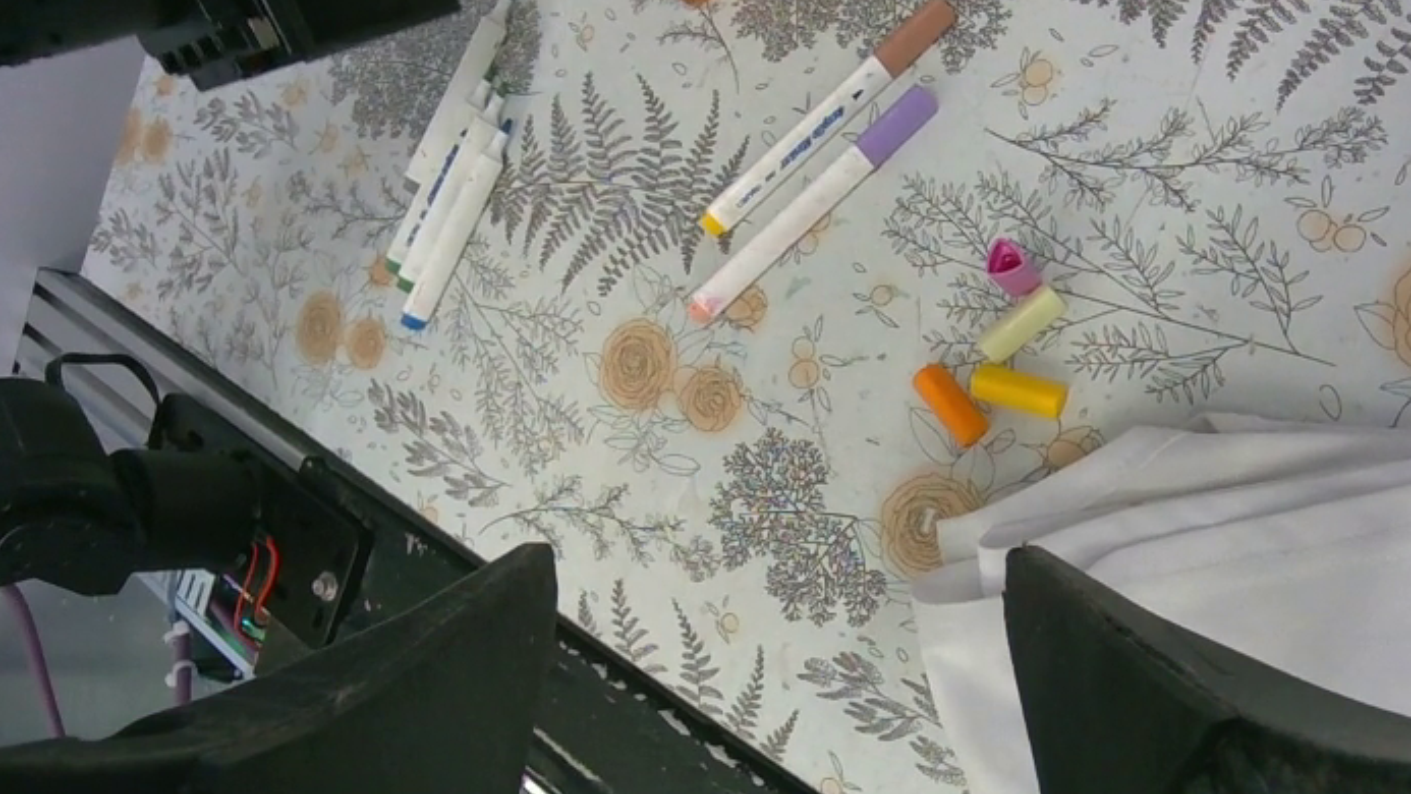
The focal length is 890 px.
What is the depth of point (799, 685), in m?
0.335
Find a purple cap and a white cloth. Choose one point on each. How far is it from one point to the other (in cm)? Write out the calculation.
Purple cap: pixel (911, 112), depth ≈ 31.9 cm
White cloth: pixel (1395, 560), depth ≈ 22.9 cm
Difference across the image ≈ 19.0 cm
Depth difference = 31.9 - 22.9 = 9.0 cm
Total distance = √(difference across the image² + depth difference²) = √(19.0² + 9.0²) = 21.0 cm
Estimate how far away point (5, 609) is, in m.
0.614
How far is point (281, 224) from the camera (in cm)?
49.8
